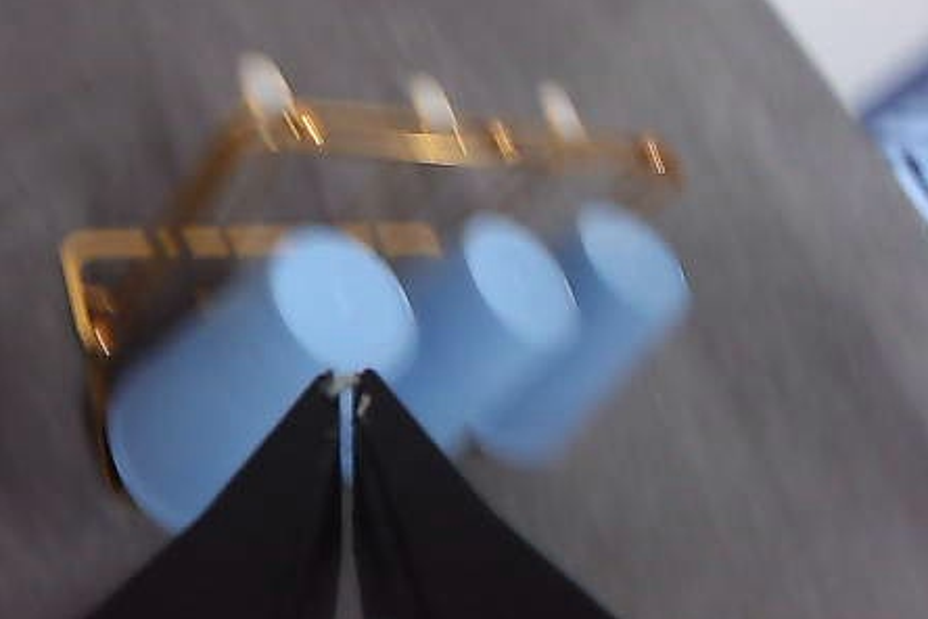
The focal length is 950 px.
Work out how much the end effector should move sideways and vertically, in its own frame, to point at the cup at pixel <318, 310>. It's 1.0 centimetres to the left and 7.9 centimetres down.
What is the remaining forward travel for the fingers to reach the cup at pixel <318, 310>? 17.0 centimetres or so.
